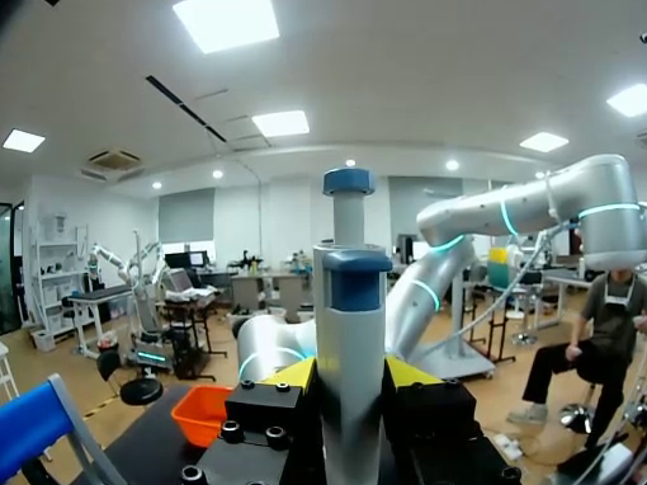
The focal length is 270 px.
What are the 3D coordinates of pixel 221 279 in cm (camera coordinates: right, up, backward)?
(-208.7, -73.5, -517.9)

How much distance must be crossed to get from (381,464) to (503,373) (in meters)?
2.12

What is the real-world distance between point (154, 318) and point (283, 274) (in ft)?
6.35

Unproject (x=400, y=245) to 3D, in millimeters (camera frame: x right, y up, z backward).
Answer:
(1524, -57, -5221)

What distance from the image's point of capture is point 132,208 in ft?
15.87

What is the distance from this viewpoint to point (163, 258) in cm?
311.5

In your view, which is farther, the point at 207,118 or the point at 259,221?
the point at 259,221

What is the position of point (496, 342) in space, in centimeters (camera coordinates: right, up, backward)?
(197.3, -113.3, -247.6)

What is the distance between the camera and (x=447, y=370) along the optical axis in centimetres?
187.9

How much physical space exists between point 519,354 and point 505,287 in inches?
31.50

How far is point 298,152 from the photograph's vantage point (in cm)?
384.9

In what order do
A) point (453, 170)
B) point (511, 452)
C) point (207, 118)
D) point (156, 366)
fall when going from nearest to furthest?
point (511, 452), point (156, 366), point (207, 118), point (453, 170)

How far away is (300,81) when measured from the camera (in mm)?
2145

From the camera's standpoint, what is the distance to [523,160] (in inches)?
139.78

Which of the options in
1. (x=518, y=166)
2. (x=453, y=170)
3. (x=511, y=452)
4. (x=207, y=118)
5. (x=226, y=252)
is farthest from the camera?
(x=226, y=252)

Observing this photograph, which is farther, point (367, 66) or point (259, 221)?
point (259, 221)

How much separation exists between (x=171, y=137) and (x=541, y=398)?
442.5 centimetres

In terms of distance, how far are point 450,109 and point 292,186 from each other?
3383 mm

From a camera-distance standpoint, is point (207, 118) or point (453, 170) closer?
point (207, 118)

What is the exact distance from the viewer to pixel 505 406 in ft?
4.28

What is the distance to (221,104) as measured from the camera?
2375 millimetres

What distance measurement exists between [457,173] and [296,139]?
3319 millimetres

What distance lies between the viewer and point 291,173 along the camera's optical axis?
495.2 centimetres
